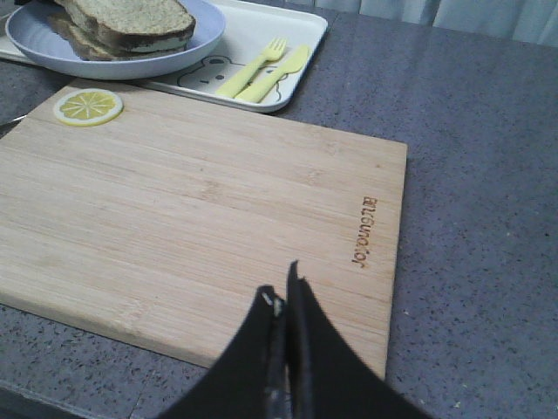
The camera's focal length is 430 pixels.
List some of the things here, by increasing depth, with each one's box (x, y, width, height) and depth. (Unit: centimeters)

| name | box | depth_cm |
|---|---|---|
| wooden cutting board | [0, 80, 406, 296] | 29.4 |
| lemon slice | [53, 88, 70, 39] | 39.1 |
| bread slice | [55, 0, 141, 52] | 42.7 |
| bread slice | [48, 11, 136, 50] | 43.2 |
| yellow plastic knife | [235, 45, 75, 58] | 45.5 |
| light blue bowl | [5, 0, 221, 80] | 46.6 |
| yellow plastic fork | [215, 38, 72, 60] | 53.2 |
| white tray | [0, 0, 328, 113] | 59.3 |

